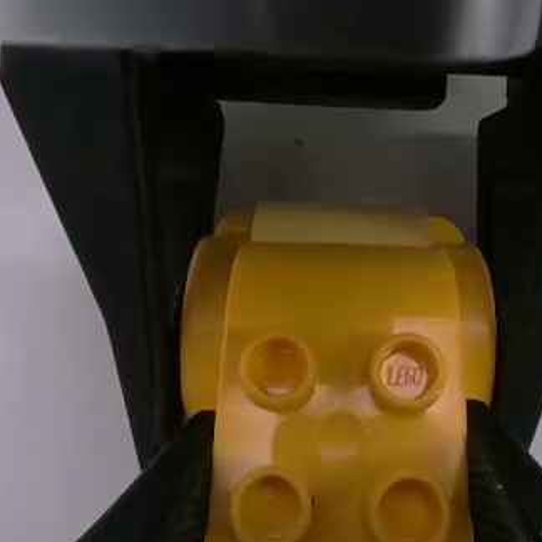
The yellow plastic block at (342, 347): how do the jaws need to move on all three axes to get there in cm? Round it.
right by 0, up by 2, back by 0
